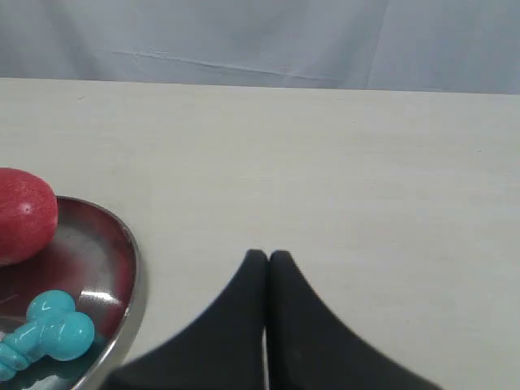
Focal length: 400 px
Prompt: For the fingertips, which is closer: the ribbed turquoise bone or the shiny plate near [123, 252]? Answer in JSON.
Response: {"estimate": "ribbed turquoise bone"}

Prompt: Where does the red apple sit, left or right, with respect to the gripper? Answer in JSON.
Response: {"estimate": "left"}

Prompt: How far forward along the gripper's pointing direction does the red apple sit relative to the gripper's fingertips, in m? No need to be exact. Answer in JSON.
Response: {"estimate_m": 0.19}

